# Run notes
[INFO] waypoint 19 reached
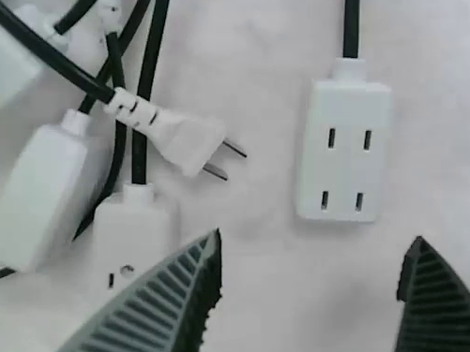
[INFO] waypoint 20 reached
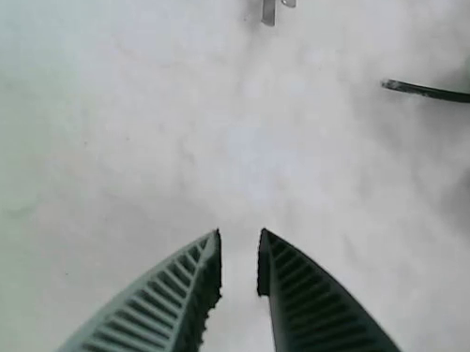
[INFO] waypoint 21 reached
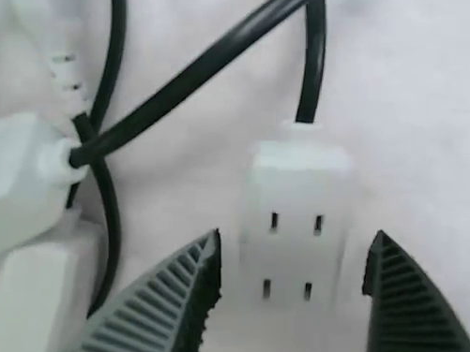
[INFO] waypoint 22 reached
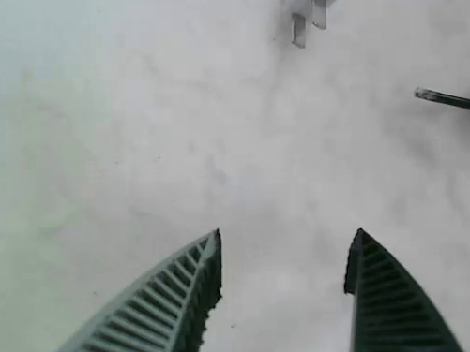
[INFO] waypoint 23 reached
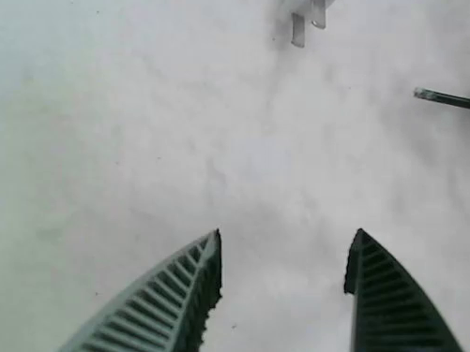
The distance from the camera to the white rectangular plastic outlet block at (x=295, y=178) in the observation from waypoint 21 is ninety-eight millimetres.
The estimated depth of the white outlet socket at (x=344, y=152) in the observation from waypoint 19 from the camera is one hundred fifty-two millimetres.
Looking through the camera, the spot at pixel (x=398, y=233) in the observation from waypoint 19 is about one hundred seventy-two millimetres away.
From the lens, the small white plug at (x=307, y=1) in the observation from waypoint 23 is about one hundred sixty-two millimetres away.
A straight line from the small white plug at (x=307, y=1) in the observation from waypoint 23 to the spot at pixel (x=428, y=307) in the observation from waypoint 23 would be one hundred nineteen millimetres long.
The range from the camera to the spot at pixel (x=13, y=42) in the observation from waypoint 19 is one hundred thirty millimetres.
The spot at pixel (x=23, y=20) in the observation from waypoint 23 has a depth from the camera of one hundred ninety-seven millimetres.
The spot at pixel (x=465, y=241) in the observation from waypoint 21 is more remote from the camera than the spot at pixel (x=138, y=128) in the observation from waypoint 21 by forty millimetres.
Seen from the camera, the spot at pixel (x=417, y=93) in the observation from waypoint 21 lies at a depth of one hundred eighteen millimetres.
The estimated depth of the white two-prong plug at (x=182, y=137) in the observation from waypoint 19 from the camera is one hundred forty-eight millimetres.
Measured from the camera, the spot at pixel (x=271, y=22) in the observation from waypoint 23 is one hundred seventy-one millimetres away.
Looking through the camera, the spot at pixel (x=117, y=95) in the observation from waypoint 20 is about one hundred seventy-five millimetres away.
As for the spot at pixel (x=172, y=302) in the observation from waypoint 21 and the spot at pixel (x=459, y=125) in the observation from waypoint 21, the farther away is the spot at pixel (x=459, y=125) in the observation from waypoint 21.
